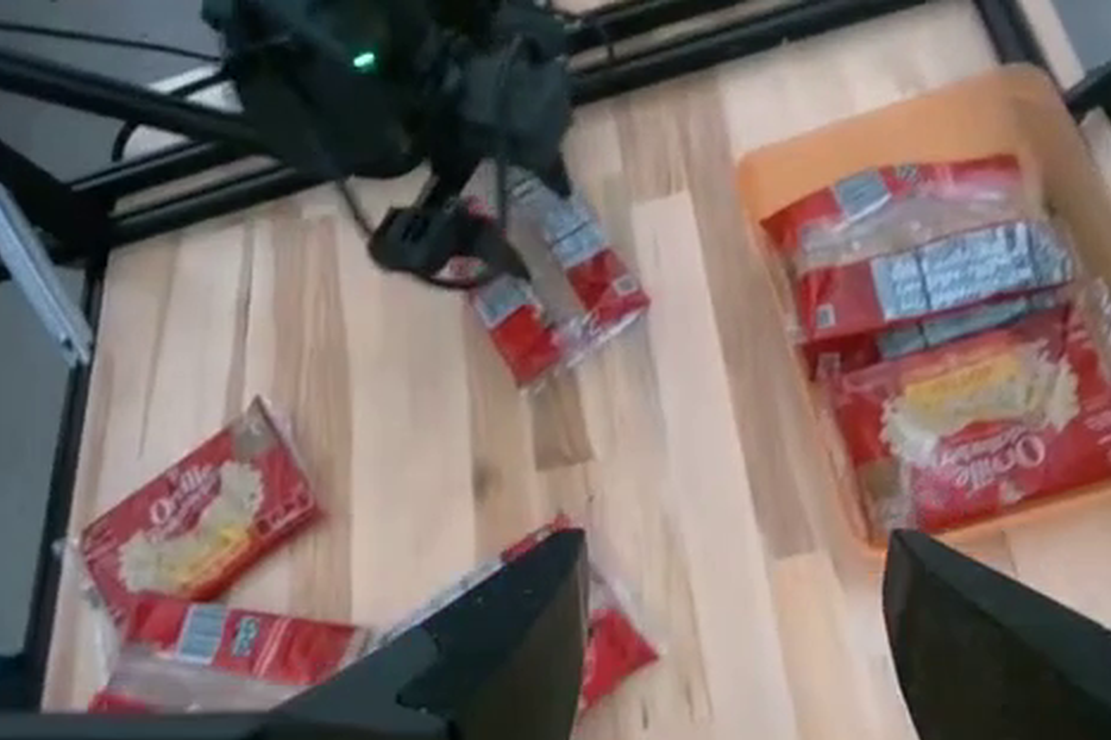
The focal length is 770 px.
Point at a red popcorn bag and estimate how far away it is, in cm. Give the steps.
Location: (186, 534)
Endpoints: (104, 596), (297, 453)
Size in the image = sqrt((297 - 104)^2 + (596 - 453)^2) = 240 px
Physical size: about 16.2 cm
Depth = focal length * physical size / size in the image = 770 * 16.2 / 240 = 52.0 cm
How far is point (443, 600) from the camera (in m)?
0.48
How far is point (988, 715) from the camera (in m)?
0.08
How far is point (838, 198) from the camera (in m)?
0.46
